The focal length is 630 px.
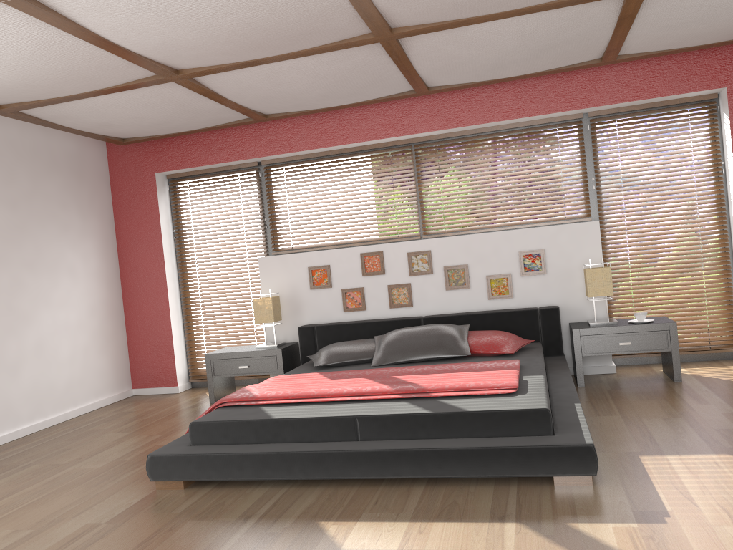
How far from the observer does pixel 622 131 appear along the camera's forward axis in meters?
5.21

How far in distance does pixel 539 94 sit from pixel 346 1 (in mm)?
2457

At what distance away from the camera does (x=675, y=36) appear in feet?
13.8

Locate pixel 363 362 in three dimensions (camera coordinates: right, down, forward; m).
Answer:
(-0.02, 0.65, 4.71)

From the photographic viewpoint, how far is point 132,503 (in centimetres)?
310

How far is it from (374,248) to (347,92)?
4.39ft

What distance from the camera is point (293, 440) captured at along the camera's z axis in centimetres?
320

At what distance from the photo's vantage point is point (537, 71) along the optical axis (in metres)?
4.80

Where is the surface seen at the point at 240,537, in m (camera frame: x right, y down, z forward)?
(-0.51, 1.06, 2.56)

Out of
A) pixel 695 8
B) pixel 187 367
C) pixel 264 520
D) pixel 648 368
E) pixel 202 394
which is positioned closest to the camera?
pixel 264 520

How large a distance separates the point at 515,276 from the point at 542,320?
437 mm

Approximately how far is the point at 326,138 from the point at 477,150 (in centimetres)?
131

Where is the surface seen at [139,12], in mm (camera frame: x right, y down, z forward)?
(-1076, -1246, 3014)

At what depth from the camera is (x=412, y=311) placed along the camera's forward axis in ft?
17.6

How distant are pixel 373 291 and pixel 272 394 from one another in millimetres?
1981

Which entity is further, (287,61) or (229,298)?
(229,298)

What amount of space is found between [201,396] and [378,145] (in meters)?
2.76

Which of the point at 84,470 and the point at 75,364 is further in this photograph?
the point at 75,364

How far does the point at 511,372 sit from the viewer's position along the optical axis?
11.7 feet

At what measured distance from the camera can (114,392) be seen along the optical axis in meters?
5.92

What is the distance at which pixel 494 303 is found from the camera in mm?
5188

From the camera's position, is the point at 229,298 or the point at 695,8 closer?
the point at 695,8

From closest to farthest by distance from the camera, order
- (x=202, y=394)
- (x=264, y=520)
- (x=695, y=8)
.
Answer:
1. (x=264, y=520)
2. (x=695, y=8)
3. (x=202, y=394)
